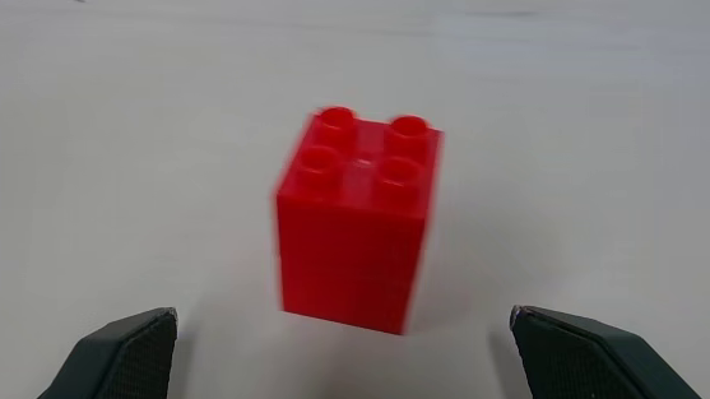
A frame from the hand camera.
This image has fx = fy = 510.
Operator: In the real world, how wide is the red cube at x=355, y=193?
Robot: about 2.8 centimeters
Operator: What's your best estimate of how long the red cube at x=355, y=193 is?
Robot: about 4.4 centimeters
